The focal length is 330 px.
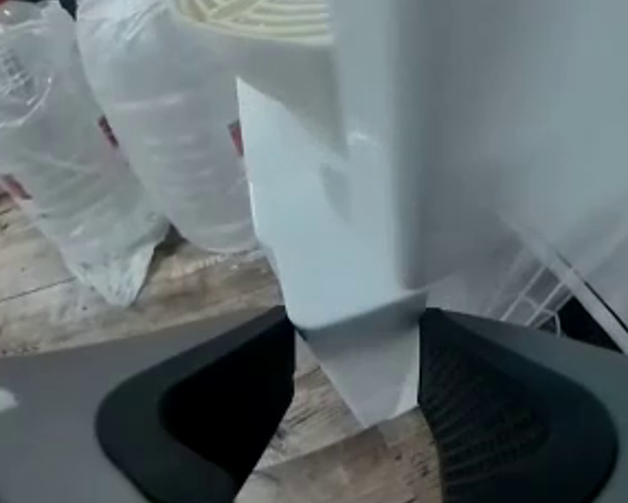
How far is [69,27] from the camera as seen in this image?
34.8 cm

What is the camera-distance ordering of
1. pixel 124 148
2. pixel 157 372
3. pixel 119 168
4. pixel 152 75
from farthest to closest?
pixel 119 168, pixel 124 148, pixel 152 75, pixel 157 372

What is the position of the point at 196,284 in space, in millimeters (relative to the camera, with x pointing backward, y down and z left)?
(-555, 58, 192)

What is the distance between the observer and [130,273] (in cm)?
57.4

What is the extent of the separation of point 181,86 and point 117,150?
222 mm

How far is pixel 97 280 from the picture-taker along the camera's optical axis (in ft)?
1.893

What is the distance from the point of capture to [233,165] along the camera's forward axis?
1.472 ft

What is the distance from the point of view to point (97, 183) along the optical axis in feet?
1.618

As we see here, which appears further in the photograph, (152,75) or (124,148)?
(124,148)

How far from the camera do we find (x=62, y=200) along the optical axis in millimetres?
474

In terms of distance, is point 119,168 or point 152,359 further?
point 119,168

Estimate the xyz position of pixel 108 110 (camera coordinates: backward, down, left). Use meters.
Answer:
(-0.364, -0.160, 0.265)

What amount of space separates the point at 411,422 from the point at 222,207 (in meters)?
0.388

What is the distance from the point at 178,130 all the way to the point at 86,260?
35.4cm

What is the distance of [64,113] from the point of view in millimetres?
388

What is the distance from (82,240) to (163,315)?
195 mm

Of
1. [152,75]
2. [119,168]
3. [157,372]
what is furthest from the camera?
[119,168]

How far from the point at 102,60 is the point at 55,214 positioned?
297 millimetres

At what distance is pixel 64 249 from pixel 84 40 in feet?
1.287

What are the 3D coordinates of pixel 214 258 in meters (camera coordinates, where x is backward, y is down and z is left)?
(-0.570, 0.015, 0.169)

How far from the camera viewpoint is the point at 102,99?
1.160 feet

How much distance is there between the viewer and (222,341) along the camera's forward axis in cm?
7.8
